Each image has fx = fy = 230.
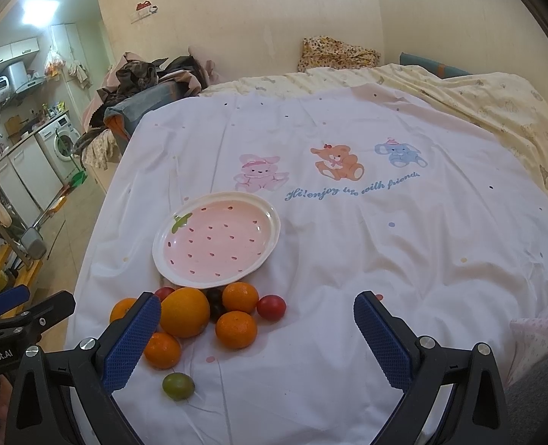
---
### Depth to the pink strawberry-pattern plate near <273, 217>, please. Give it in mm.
357

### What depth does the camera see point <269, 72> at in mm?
1480

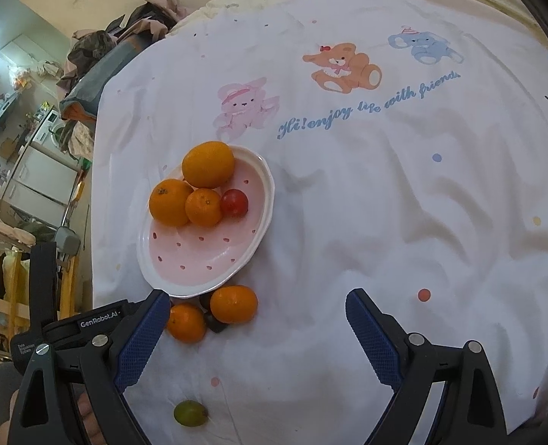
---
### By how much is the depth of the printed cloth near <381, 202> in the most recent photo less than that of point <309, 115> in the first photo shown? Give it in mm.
470

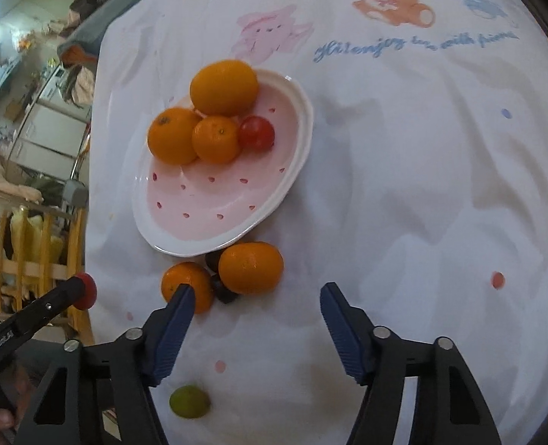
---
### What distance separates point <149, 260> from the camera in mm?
212

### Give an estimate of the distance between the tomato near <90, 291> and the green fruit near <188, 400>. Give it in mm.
120

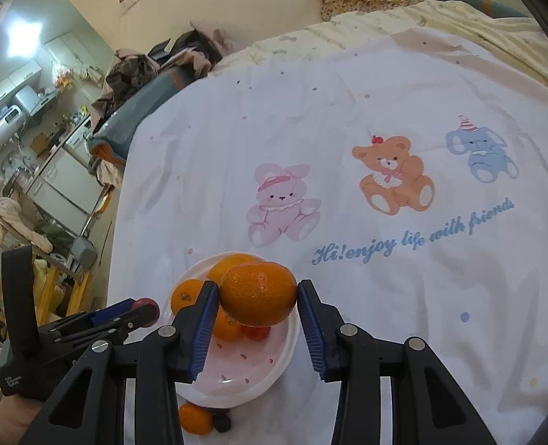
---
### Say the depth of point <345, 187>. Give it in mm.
299

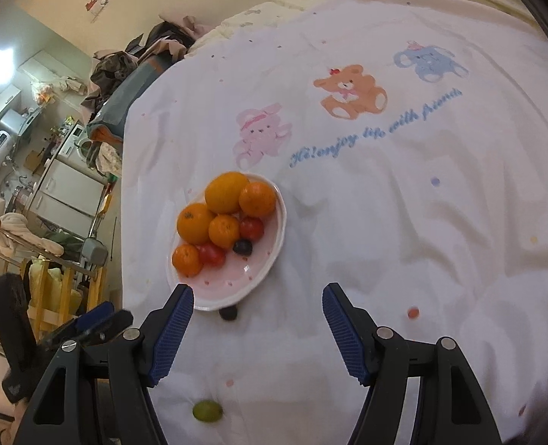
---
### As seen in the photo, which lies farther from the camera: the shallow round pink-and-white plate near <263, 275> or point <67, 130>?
point <67, 130>

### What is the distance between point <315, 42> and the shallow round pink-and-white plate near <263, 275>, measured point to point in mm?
504

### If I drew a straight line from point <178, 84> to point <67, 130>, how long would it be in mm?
2678

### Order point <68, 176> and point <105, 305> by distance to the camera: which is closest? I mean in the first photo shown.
point <105, 305>

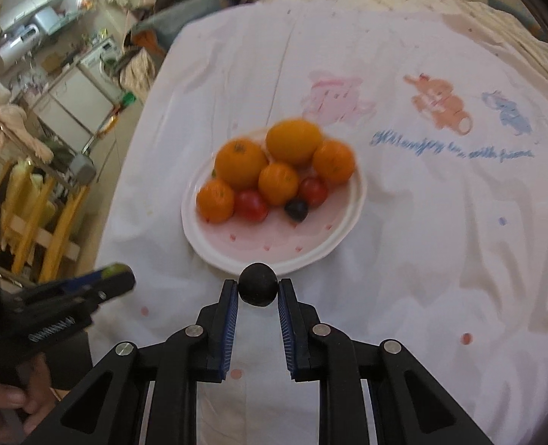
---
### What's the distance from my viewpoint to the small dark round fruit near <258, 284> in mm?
123

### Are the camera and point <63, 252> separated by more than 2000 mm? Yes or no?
No.

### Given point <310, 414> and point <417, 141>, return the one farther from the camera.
point <417, 141>

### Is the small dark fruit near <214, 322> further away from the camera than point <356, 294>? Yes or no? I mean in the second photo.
Yes.

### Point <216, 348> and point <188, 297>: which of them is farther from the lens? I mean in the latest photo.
point <188, 297>

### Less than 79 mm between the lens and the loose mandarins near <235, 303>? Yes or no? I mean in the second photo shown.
No.

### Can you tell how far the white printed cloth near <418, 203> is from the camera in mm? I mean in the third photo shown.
130

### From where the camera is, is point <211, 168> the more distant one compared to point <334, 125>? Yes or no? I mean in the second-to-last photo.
Yes.

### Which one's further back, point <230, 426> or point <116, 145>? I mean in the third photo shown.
point <116, 145>

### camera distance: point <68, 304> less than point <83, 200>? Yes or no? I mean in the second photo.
Yes.

